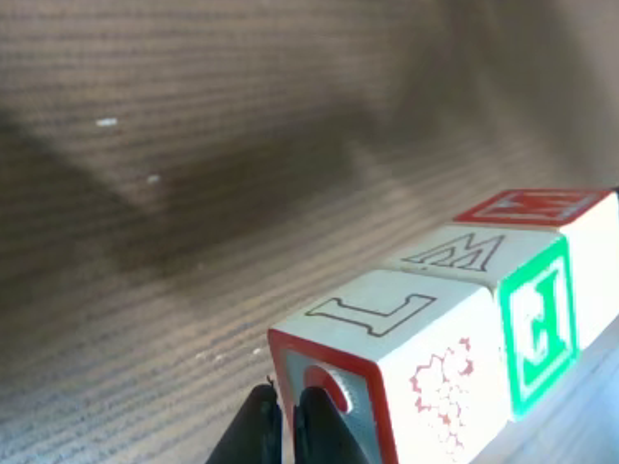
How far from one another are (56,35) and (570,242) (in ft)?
0.411

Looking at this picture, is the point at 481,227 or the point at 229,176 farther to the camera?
the point at 229,176

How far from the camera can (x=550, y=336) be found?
112 millimetres

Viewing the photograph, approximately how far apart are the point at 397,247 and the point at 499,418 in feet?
0.368

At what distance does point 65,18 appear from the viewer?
0.122m

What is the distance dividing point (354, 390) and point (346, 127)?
0.405 ft

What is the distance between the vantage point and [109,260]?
0.127 m

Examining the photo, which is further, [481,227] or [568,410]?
[568,410]

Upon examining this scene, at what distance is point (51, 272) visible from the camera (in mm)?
118

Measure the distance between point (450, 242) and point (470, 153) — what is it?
0.147 m

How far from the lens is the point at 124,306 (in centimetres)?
12.9

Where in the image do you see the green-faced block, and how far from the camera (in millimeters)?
(534, 316), 108 millimeters

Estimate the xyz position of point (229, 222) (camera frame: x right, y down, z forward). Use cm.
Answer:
(-2.3, -0.3, 15.3)

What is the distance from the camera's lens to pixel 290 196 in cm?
17.1

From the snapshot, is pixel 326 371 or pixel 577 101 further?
pixel 577 101

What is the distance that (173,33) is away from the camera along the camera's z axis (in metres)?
0.143

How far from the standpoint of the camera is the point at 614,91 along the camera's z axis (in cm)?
42.6

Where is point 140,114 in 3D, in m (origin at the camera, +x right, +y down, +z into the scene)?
(-0.043, -0.030, 0.135)
